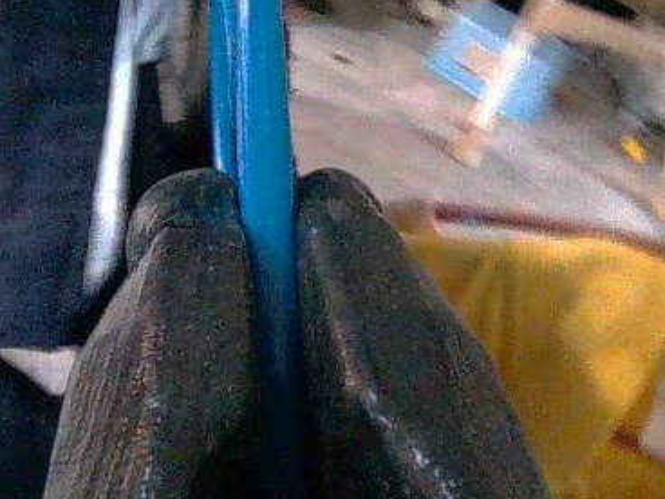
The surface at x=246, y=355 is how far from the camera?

6.5 cm.

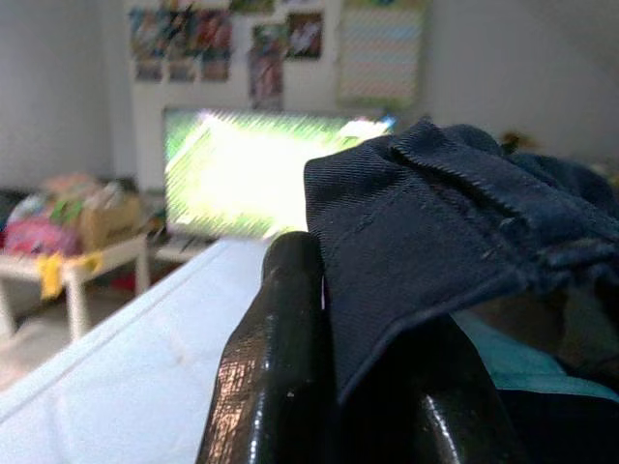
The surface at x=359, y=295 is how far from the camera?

6.7 cm.

